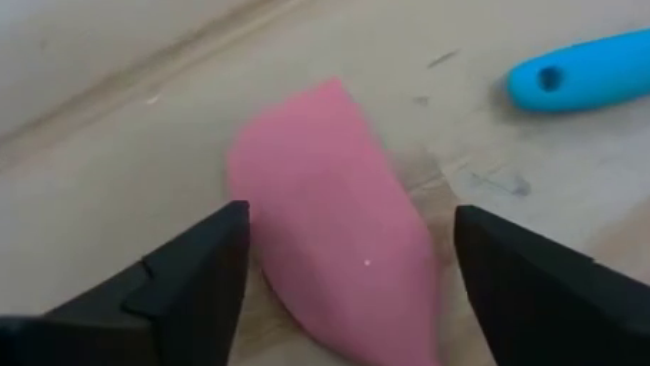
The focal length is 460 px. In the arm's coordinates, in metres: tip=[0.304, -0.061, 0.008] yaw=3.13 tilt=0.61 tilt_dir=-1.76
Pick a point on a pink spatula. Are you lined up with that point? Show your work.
Pink spatula: pixel (342, 243)
Going straight down, the gripper lands at: (345, 225)
Gap right in the picture ≈ -0.001 m
Gap up in the picture ≈ -0.004 m
Picture right, in the arm's axes = (cos(yaw), sin(yaw)) = (cos(3.13), sin(3.13)) = (-1.000, 0.012)
Picture up, in the arm's axes = (-sin(yaw), cos(yaw)) = (-0.012, -1.000)
Move = gap right · picture right + gap up · picture up = -0.001 · (-1.000, 0.012) + (-0.004) · (-0.012, -1.000) = (0.001, 0.004) m
Target = tip + move = (0.304, -0.061) + (0.001, 0.004) = (0.305, -0.057) m
Distance to move = √(0.001² + 0.004²) = 0.004 m
Lined up (within 0.02 m)? 0.004 < 0.02, so yes
